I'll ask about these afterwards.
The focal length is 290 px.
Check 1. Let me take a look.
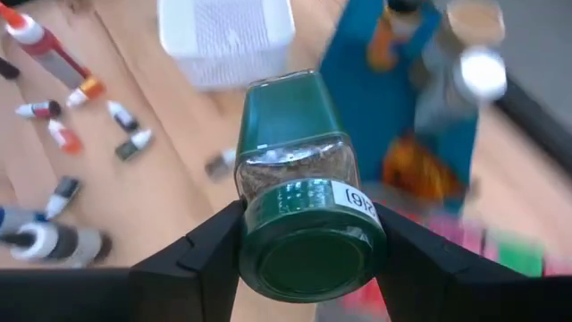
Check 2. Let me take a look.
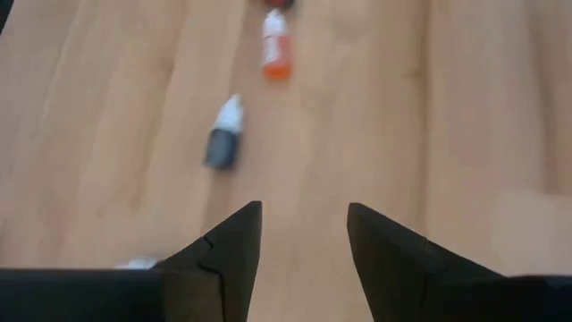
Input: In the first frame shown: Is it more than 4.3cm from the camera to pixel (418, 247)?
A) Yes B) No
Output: A)
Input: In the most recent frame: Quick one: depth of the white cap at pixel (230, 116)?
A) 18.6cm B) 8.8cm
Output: A)
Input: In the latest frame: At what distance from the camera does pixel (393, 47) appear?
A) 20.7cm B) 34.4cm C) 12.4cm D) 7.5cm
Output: A)
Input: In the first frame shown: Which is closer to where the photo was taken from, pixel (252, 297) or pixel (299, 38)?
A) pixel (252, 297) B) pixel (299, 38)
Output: A)
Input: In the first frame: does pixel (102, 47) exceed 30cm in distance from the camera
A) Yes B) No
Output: A)
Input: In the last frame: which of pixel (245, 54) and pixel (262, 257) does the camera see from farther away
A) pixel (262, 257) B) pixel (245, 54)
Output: B)
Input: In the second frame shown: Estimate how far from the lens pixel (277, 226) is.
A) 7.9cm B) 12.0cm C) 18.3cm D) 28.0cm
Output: C)
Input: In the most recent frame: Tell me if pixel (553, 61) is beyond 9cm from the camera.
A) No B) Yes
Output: B)
